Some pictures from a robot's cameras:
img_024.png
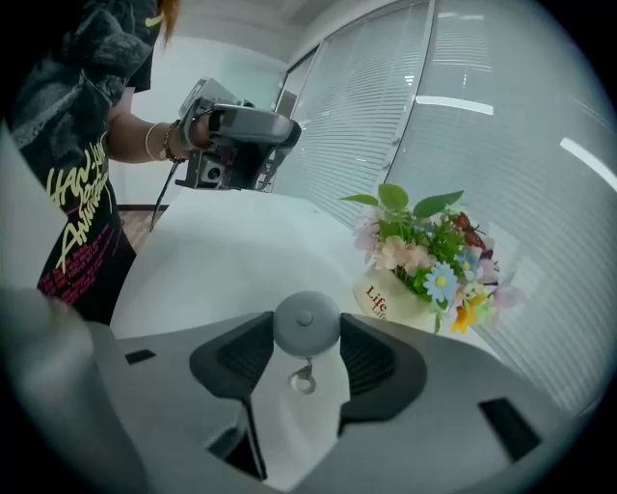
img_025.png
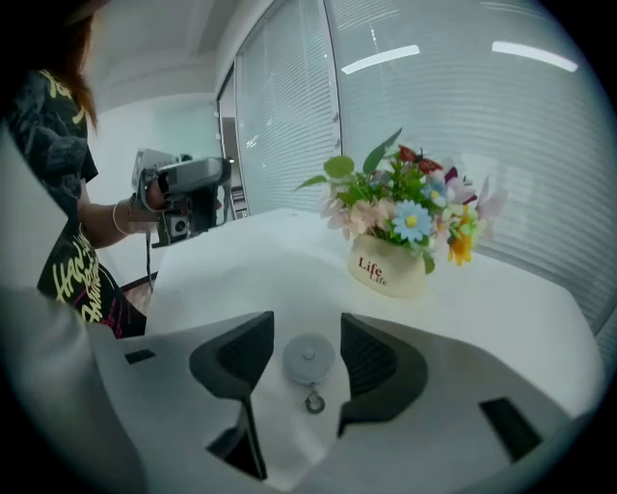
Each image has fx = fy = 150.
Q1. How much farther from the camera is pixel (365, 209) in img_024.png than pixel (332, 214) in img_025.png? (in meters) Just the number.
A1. 0.319

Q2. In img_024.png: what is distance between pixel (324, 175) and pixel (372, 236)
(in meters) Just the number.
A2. 0.641

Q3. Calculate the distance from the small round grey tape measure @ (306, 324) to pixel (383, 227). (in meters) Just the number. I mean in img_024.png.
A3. 0.151

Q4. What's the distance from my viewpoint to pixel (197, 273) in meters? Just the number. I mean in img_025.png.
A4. 0.268

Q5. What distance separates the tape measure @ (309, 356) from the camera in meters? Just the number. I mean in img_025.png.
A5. 0.126

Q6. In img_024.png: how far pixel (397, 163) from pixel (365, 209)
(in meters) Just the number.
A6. 0.200

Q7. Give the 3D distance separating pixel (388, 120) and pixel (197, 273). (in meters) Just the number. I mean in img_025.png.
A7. 0.632

